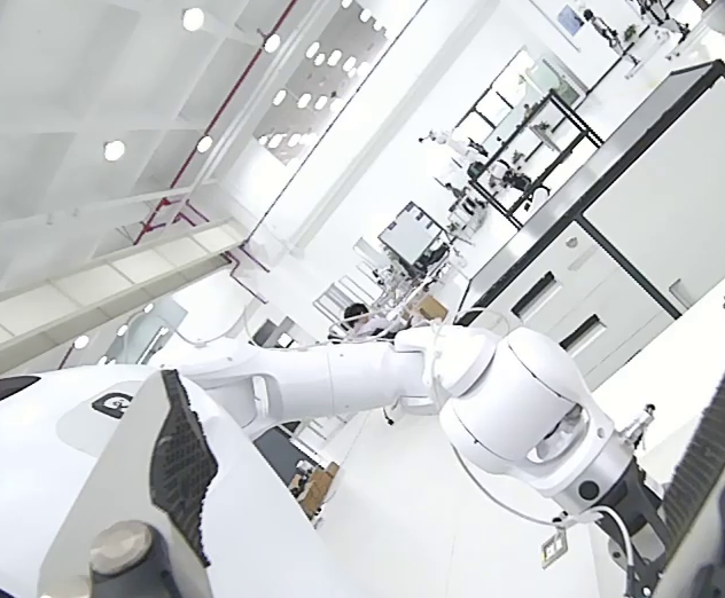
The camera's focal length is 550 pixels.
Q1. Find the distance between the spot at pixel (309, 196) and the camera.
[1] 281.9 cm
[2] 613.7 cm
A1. 2

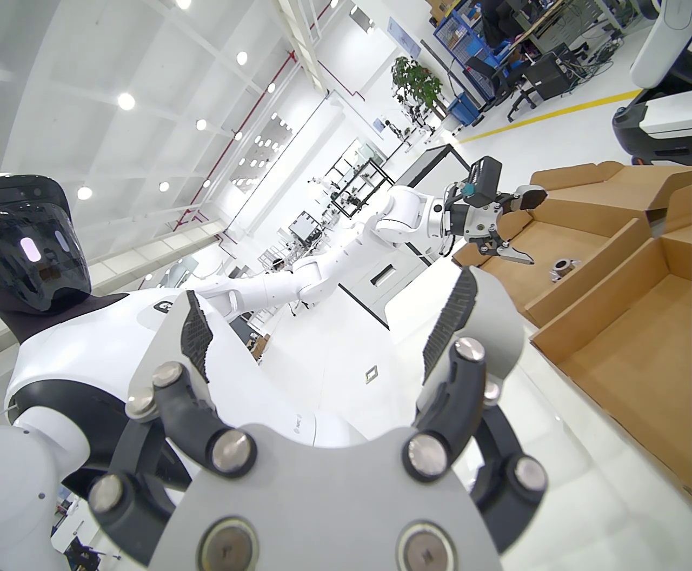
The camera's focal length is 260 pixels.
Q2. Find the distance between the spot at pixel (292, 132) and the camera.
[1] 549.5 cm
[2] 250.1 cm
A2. 1

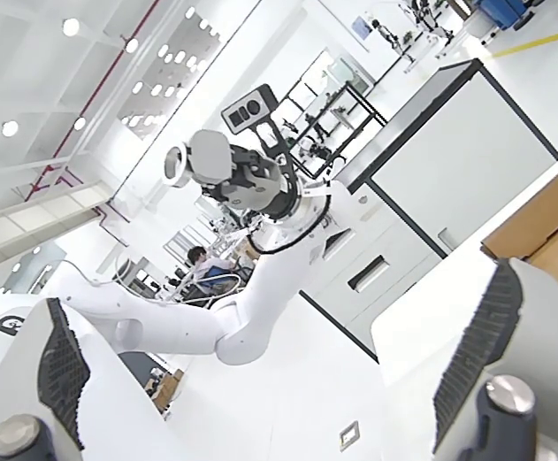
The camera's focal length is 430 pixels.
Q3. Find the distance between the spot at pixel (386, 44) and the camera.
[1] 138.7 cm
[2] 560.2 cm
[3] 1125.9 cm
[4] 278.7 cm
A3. 2

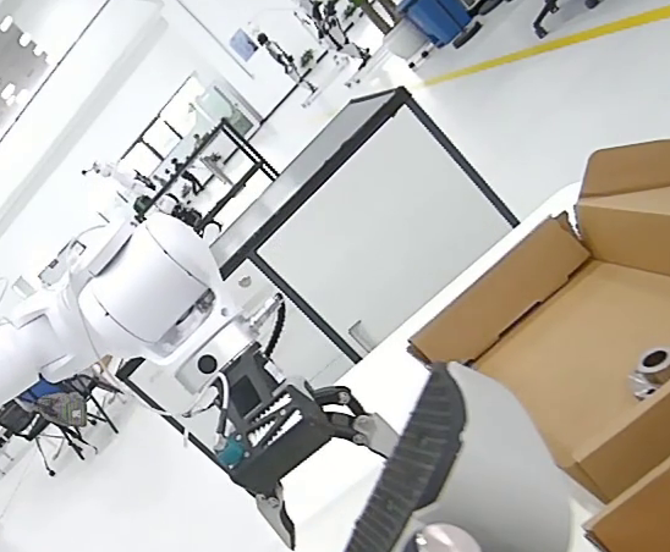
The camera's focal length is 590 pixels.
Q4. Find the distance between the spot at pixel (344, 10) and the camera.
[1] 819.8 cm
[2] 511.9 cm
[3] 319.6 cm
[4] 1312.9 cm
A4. 2

